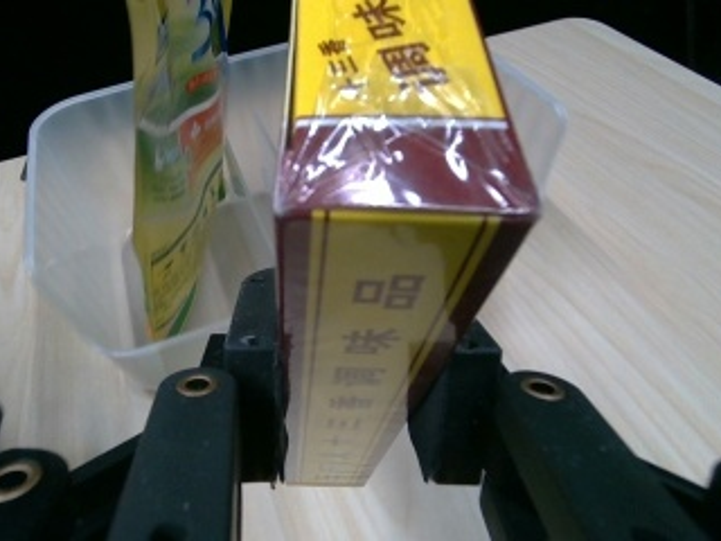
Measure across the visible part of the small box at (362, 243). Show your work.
Real span: about 2.4 cm
Edge pixels: (276, 243), (519, 243)
Apparent span = 519 - 276 = 243 px
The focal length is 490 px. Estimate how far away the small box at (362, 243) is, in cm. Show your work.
Depth = focal length * real span / apparent span = 490 * 2.4 / 243 = 4.8 cm
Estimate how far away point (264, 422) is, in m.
0.079
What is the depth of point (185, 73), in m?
0.173
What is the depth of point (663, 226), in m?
0.285
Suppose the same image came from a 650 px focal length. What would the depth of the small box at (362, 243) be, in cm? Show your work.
Depth = focal length * real span / apparent span = 650 * 2.4 / 243 = 6.4 cm
